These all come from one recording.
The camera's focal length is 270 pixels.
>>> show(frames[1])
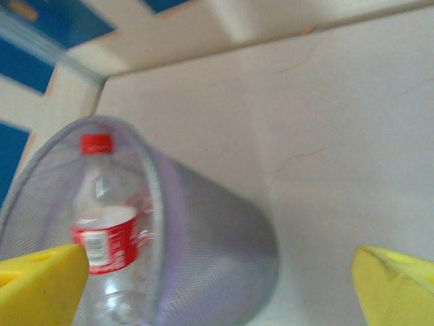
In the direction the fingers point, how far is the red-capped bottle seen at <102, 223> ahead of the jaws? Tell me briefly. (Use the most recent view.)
Looks like 11.1cm.
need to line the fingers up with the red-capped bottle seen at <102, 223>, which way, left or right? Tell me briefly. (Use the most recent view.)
Left!
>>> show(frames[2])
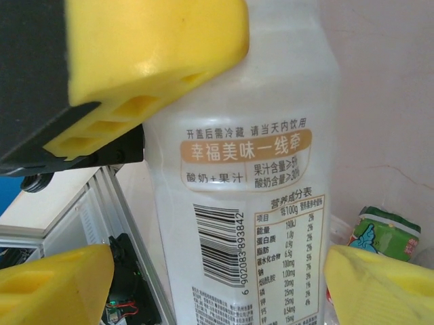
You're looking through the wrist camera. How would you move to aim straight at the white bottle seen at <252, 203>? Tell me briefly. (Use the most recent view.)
0.9cm to the right and 2.9cm up should do it.
